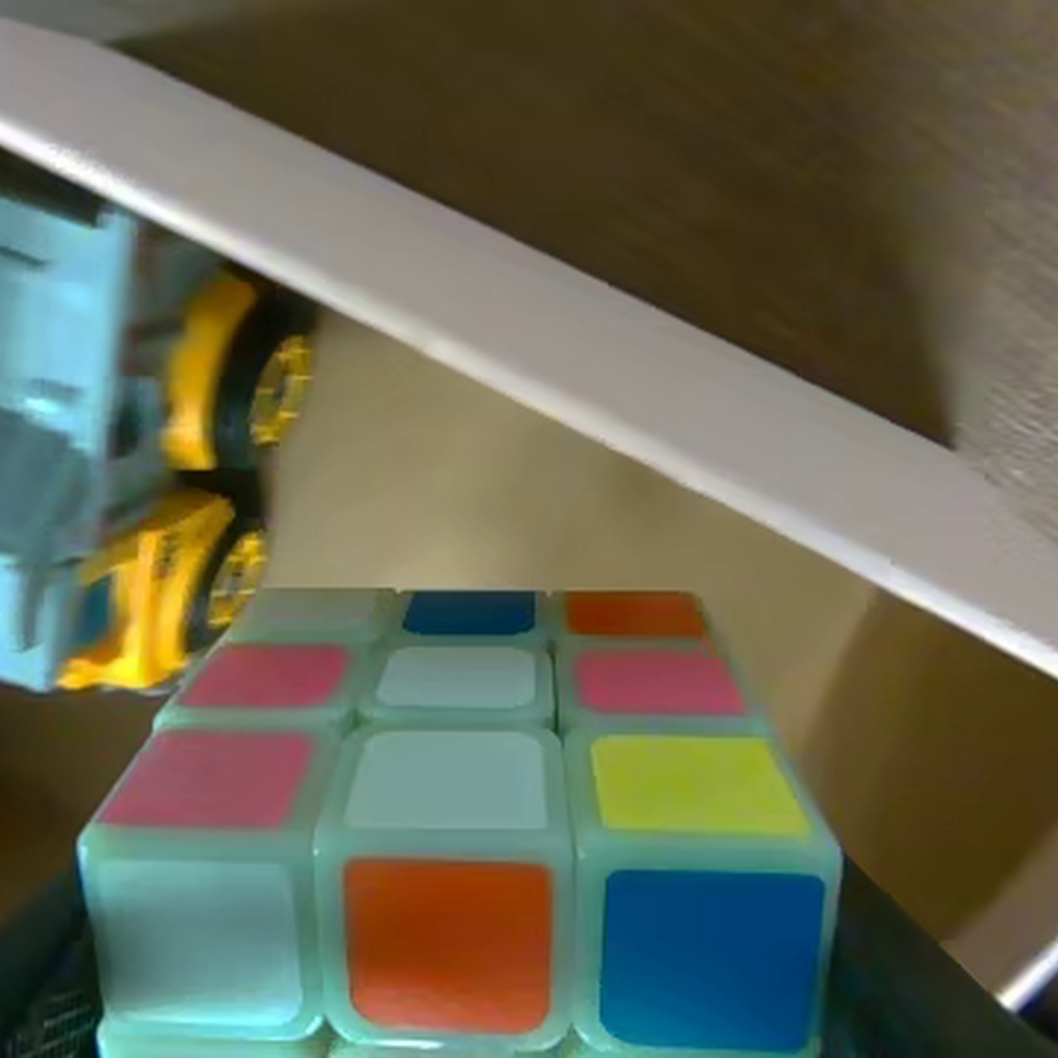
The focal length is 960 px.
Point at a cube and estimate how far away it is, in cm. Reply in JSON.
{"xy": [709, 862], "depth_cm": 6.9}
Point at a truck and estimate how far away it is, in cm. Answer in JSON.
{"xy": [24, 486], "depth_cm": 14.4}
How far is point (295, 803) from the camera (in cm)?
7.5
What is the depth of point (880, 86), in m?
0.161
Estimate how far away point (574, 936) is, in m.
0.070
